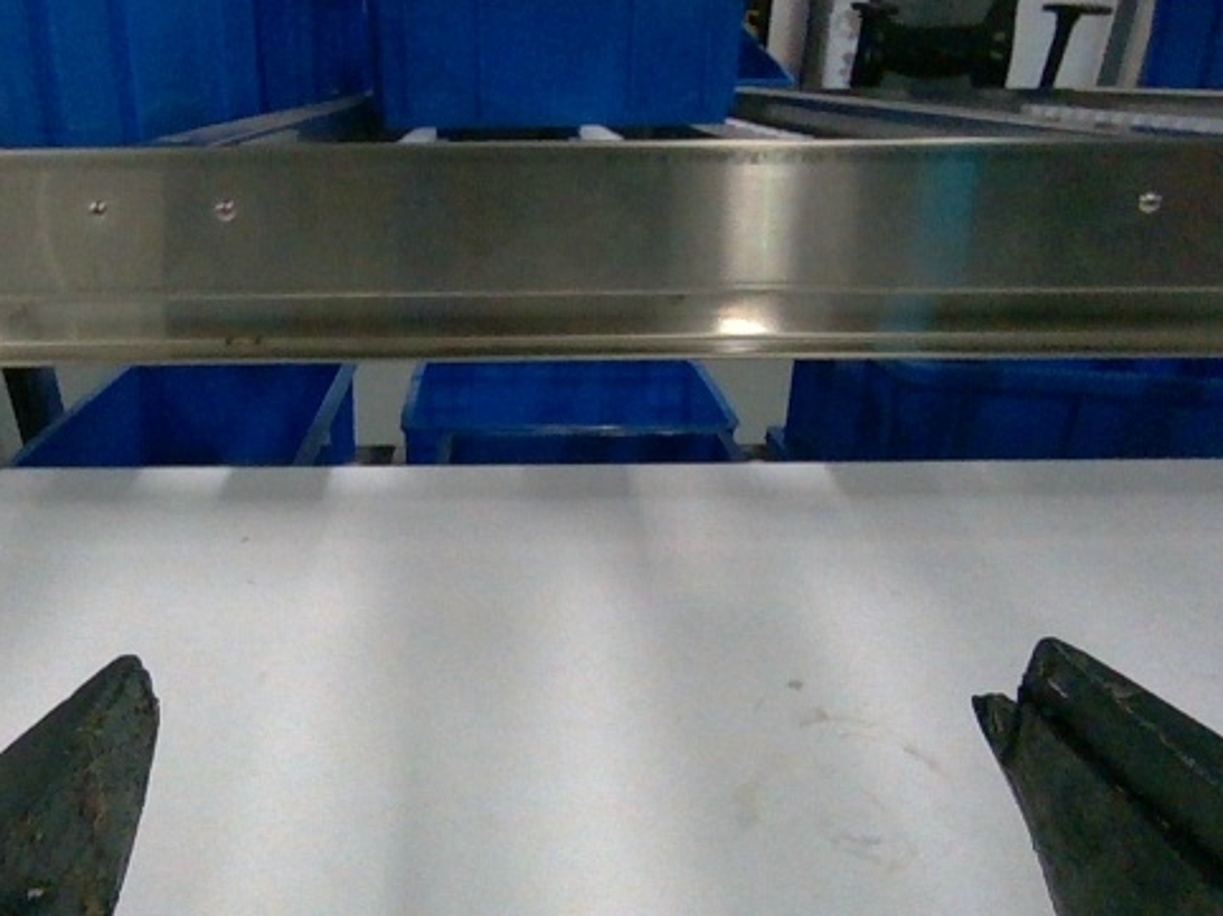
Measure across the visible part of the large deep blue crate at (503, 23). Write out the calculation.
True span ≈ 32.8 cm
Edge pixels: (372, 25), (740, 21)
Apparent span = √((740 − 372)² + (25 − 21)²) = 368 px
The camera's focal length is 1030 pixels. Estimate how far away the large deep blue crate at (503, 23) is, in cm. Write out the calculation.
Distance from the camera = focal length × true span / apparent span = 1030 × 32.8 / 368 = 91.8 cm
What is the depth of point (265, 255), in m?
0.463
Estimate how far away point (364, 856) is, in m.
0.343
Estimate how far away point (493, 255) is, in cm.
46.6
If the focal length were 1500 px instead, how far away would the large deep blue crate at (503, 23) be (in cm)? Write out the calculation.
Distance from the camera = focal length × true span / apparent span = 1500 × 32.8 / 368 = 133.7 cm
